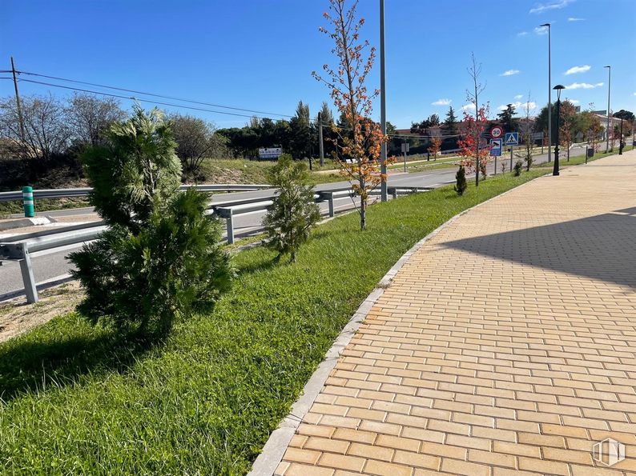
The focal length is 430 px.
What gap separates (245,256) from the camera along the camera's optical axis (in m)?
7.57

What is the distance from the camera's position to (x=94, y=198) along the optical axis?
11.6 ft

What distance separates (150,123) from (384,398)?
292cm

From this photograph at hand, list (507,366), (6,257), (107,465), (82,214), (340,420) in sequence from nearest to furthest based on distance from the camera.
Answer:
(107,465)
(340,420)
(507,366)
(6,257)
(82,214)

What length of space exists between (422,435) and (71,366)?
2884 mm

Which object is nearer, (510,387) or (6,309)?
(510,387)

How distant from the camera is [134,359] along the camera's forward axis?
3.69 metres

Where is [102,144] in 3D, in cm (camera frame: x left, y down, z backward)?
(187, -81, -374)

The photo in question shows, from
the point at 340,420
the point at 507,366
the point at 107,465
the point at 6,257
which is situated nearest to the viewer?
the point at 107,465

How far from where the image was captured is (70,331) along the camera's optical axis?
14.8ft

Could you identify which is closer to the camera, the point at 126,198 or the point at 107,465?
the point at 107,465

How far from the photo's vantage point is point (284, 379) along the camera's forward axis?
3324mm

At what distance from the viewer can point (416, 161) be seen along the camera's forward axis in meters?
65.3

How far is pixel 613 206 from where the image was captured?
1294cm

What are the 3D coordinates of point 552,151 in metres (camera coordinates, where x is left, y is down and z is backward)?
(-32.51, -12.00, -59.97)

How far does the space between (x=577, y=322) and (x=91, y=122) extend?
29.1 meters

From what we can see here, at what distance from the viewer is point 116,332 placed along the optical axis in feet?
14.2

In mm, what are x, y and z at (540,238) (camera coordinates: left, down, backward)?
(-4428, 16, -8609)

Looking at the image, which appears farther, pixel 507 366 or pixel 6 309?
pixel 6 309

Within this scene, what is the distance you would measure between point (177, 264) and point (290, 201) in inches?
131

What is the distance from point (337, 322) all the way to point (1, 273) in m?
6.57

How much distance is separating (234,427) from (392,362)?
1.50 metres

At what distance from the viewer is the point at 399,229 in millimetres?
9773
